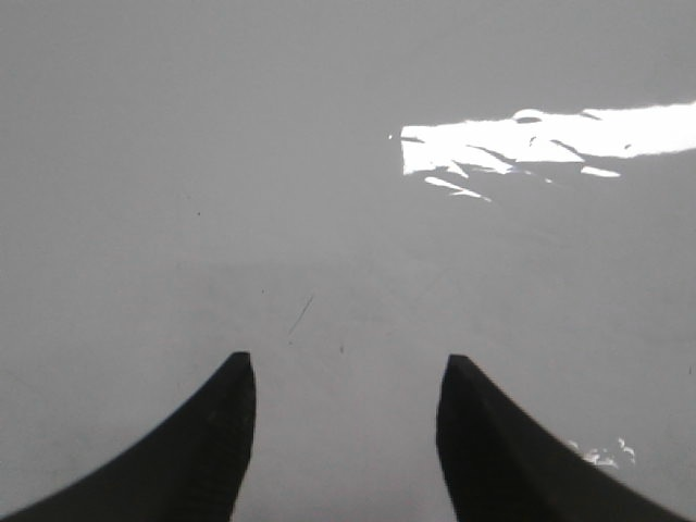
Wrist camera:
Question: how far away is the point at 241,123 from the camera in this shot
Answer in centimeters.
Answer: 24.4 centimeters

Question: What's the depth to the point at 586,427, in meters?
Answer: 0.200 meters

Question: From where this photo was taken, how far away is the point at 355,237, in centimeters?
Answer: 22.6 centimeters

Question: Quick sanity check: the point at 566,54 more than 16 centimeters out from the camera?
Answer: yep

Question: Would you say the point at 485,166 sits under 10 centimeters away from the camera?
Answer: nope

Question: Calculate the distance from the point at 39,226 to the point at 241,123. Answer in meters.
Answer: 0.100 meters

